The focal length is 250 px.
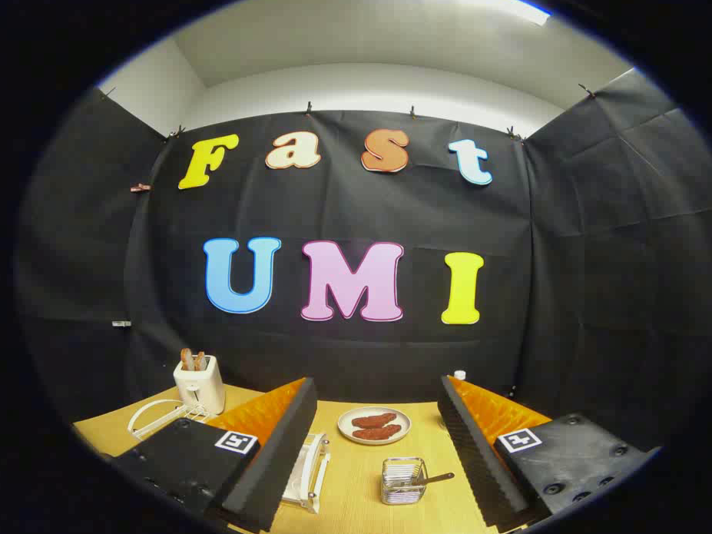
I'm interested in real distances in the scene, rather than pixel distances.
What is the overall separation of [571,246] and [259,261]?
45.37 inches

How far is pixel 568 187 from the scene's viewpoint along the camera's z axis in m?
0.689

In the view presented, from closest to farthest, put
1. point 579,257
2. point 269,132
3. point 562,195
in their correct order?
point 579,257 < point 562,195 < point 269,132

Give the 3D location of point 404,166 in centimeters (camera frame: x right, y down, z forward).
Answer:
(17.7, -44.8, 88.7)

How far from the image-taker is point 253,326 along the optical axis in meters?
0.795

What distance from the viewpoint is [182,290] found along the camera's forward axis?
81.2cm

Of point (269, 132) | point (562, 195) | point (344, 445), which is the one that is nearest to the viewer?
point (344, 445)

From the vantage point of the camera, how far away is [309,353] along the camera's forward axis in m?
0.784

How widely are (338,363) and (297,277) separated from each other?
351 mm

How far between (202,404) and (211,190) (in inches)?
34.51

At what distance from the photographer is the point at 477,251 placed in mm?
855

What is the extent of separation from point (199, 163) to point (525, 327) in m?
1.646

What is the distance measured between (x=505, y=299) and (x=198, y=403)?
3.669 ft

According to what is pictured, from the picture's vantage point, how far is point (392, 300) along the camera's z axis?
81.0 centimetres

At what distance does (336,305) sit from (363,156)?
644mm

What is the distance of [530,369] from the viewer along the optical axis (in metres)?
0.770

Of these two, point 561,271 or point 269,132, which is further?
point 269,132

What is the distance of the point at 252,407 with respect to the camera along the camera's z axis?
0.097m

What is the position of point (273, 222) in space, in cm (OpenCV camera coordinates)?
(-29.1, -18.1, 84.3)

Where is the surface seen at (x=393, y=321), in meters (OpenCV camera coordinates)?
(0.122, 0.206, 0.804)

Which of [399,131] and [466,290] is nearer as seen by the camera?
[466,290]

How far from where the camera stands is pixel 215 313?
31.58 inches
